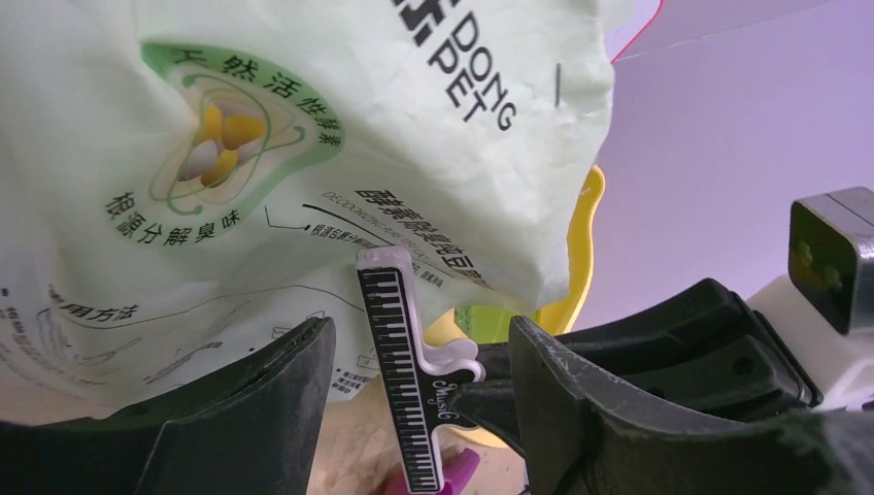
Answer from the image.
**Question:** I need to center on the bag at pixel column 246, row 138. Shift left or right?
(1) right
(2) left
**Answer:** 2

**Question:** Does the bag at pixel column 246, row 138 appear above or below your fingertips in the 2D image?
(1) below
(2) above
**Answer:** 2

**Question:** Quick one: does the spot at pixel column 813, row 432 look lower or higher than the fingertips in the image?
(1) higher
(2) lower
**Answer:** 2

